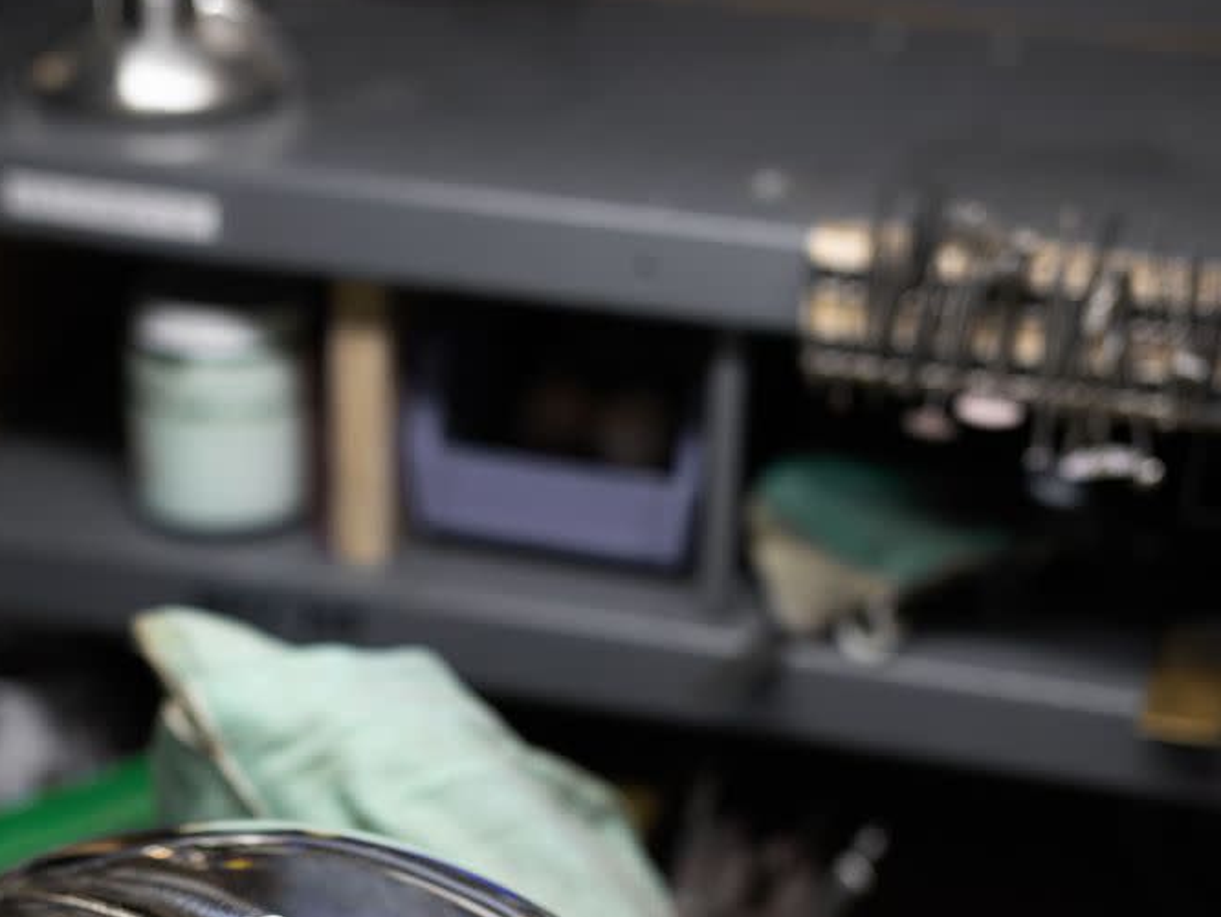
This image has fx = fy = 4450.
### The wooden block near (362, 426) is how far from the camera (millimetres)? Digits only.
1770

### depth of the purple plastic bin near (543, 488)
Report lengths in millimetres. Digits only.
1777

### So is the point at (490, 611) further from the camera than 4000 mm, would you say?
no

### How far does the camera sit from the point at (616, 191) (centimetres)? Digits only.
168.6

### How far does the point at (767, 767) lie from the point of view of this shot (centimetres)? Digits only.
201.5

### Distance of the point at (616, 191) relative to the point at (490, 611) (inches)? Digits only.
6.9

